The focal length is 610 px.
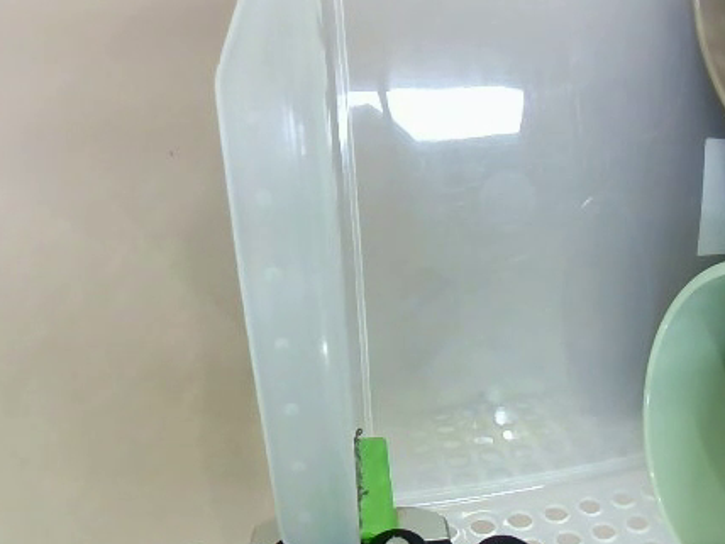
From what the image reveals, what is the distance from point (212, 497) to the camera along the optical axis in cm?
20.8

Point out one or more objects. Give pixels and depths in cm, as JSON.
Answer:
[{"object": "white basket", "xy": [297, 385], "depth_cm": 8.7}]

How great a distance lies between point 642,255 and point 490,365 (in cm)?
6.8

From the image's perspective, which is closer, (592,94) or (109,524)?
(592,94)

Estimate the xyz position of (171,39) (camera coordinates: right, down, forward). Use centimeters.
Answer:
(-5.4, -6.7, 16.1)

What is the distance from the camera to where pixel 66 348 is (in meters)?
0.190

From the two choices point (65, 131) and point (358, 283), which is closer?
point (65, 131)

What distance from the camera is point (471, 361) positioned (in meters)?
0.209

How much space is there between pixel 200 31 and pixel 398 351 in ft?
0.392

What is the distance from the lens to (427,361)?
0.207 m

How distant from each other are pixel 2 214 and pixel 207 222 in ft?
0.233

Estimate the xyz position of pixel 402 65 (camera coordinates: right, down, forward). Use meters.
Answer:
(0.012, -0.062, 0.178)

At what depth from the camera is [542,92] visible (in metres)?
0.185

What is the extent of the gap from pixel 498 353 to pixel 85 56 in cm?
16.6

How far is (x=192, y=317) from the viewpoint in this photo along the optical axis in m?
0.187

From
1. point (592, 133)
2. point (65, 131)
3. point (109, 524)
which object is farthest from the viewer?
point (109, 524)

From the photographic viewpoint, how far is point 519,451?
0.733ft

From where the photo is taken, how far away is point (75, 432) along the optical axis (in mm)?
200
